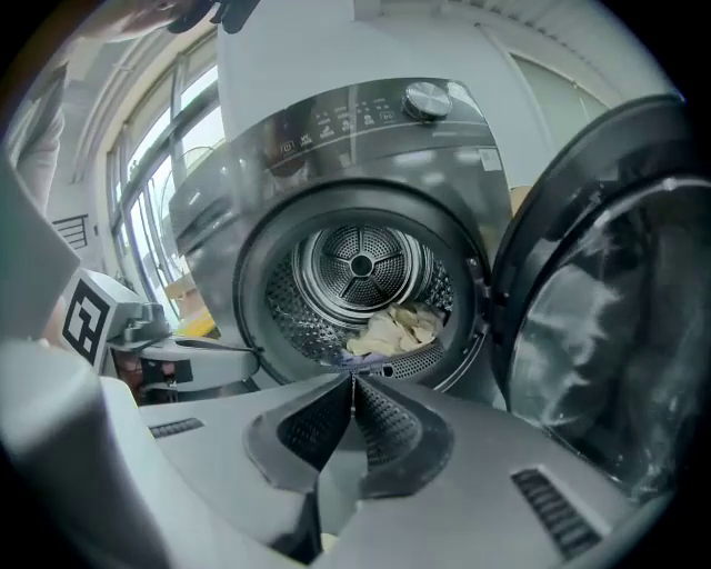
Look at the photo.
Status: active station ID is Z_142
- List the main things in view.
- Laundry machine, open round door, cloth, gripper jaws, windows
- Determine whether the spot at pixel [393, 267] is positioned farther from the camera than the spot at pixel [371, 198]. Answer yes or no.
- yes
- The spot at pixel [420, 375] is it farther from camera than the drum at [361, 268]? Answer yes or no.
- no
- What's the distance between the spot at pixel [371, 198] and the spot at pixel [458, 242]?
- ~0.137 m
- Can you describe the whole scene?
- A dark grey front-loading laundry machine stands with its round door swung open to the right, and a pale cloth lies inside its perforated metal drum. Gripper jaws with dark textured pads reach in from the bottom of the view. Tall windows are on the left, and a white wall is behind the machine.
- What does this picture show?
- A fisheye view from a gripper facing an open front-loading laundry machine with some cloth inside.
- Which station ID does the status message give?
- Z_142
